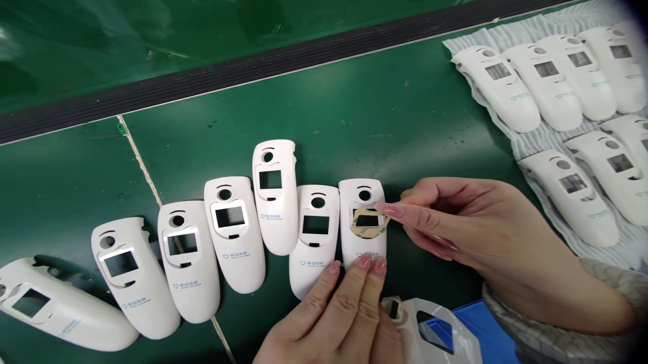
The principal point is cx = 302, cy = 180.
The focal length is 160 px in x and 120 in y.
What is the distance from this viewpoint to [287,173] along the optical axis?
0.133 meters

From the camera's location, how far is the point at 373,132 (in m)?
0.166

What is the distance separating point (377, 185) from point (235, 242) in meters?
0.145

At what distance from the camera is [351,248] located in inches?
5.73

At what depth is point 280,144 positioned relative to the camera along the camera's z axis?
13.7cm

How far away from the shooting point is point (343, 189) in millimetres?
152

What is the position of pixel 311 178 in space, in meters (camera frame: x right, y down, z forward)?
(0.009, -0.002, 0.158)

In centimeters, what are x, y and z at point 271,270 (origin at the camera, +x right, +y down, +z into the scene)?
(-2.9, 11.4, 14.8)

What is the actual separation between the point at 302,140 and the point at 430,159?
0.138 m

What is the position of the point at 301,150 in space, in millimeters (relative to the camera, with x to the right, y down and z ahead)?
(-1, -40, 162)

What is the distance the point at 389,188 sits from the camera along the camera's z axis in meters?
0.161

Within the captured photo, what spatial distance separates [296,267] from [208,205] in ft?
0.345

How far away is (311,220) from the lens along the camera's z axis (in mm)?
150

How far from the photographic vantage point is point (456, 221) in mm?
95

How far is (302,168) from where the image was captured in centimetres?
15.9
